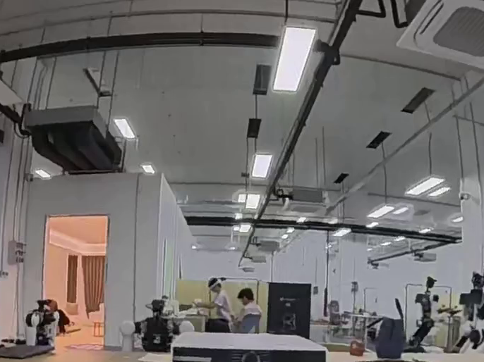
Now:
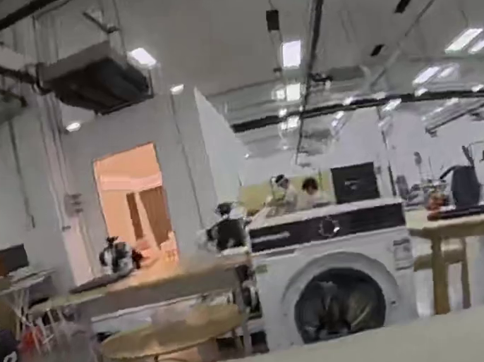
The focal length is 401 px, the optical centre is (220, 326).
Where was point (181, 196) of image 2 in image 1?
[121, 275]
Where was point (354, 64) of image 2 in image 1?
[317, 187]
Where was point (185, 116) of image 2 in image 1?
[146, 198]
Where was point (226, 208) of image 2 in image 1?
[159, 305]
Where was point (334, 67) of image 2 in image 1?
[297, 185]
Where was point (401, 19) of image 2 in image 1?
[372, 154]
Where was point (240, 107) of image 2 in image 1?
[199, 201]
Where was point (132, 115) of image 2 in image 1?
[98, 182]
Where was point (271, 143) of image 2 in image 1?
[220, 241]
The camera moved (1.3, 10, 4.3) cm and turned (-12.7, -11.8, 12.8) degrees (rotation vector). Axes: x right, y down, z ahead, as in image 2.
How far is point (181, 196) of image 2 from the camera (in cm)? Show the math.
Match in image 1: (121, 275)
Lens distortion: small
Corrected for the turn = (121, 275) rotated by (12.7, 11.8, -12.8) degrees = (184, 199)
Parallax in x = 184 − 181 = 3 px, too small to triangulate
Depth ≈ 626.4 cm
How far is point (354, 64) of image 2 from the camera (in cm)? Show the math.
Match in image 1: (317, 187)
Lens distortion: too large to triangulate
Depth ≈ 756.5 cm
